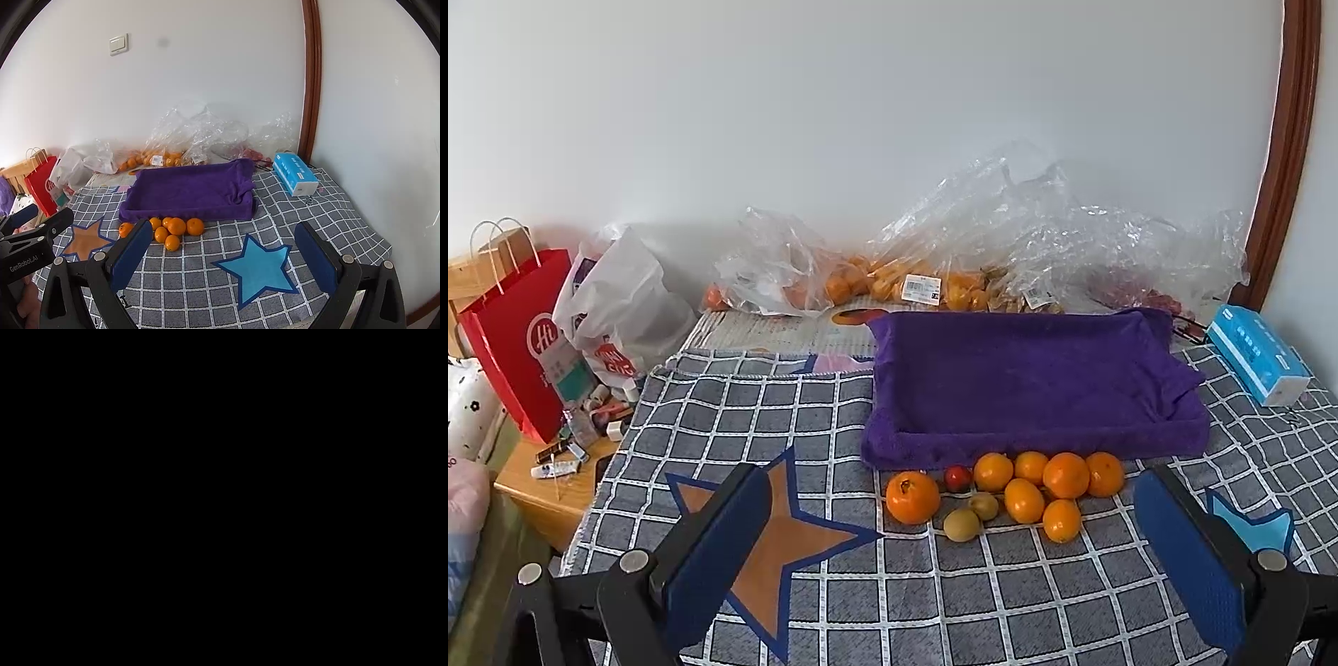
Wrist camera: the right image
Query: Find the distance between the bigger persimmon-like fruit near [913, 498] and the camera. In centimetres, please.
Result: 31.4 cm.
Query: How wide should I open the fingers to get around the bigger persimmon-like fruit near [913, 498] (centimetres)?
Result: 4.3 cm.
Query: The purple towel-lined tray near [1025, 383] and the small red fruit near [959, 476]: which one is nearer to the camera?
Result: The small red fruit.
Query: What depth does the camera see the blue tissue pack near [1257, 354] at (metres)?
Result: 0.469 m.
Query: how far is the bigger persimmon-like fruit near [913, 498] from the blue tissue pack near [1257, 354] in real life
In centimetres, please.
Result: 46.3 cm.
